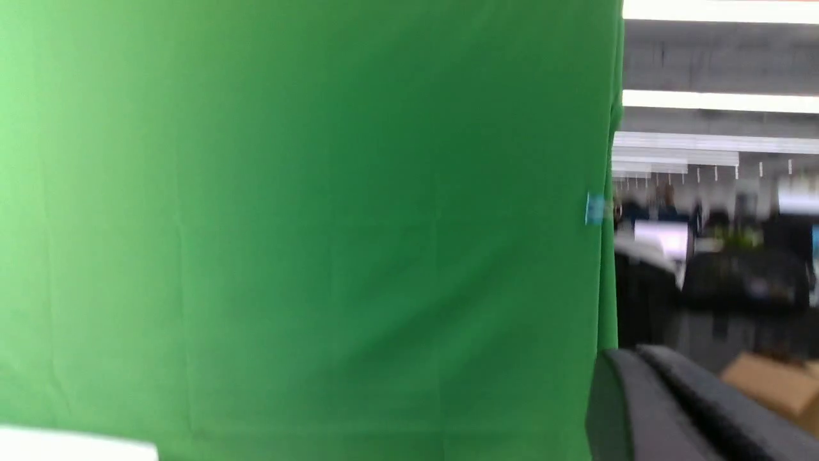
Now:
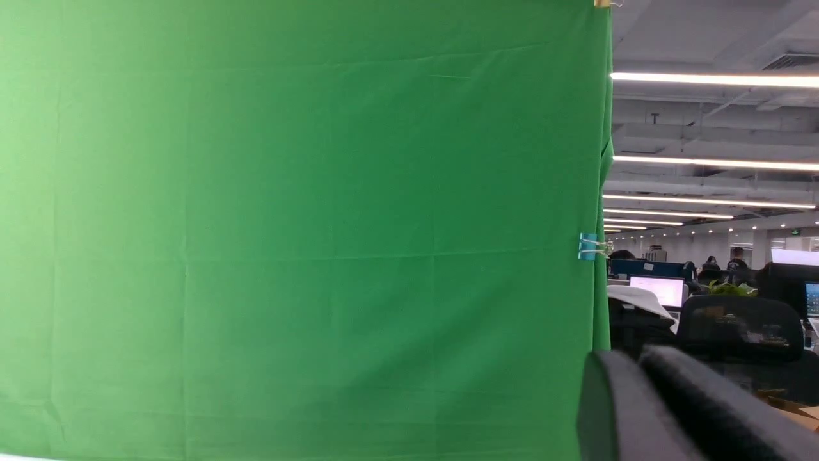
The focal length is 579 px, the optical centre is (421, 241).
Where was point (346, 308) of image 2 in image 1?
[347, 277]
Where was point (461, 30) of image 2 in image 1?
out of view
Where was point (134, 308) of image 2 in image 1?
[131, 280]
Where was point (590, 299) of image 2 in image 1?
[596, 269]
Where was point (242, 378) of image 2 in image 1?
[244, 348]
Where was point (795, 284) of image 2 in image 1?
[801, 230]
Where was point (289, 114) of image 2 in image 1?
[281, 75]
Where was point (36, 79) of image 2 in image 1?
[14, 43]
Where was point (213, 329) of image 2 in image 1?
[212, 299]
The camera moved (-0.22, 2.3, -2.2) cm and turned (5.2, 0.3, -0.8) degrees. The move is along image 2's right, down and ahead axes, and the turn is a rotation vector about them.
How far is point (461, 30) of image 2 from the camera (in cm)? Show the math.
In image 1: out of view, so can't triangulate
Estimated depth ≈ 67.7 cm
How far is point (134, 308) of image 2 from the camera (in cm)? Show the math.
In image 1: (131, 280)
Lens distortion: small
Corrected for the turn = (131, 280) rotated by (-5.2, -0.3, 0.8) degrees = (123, 329)
Disparity in y = 329 - 308 = 21 px
Pixels from centre = 329 - 241 = 88 px
Depth = (focal length * move down - pixels from centre * move ahead) / disparity = (579 * 2.3 - 88 * (-2.2)) / 21 = (1331.7 - (-193.6)) / 21 = 1525.3 / 21 = 72.6 cm
